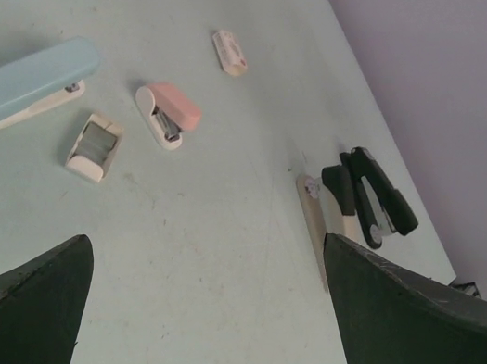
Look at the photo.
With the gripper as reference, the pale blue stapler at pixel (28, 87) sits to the left.
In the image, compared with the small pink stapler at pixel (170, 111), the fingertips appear lower.
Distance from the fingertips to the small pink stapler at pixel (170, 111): 24.8 centimetres.
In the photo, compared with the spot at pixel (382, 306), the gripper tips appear higher.
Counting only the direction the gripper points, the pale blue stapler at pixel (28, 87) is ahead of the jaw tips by 15.9 centimetres.
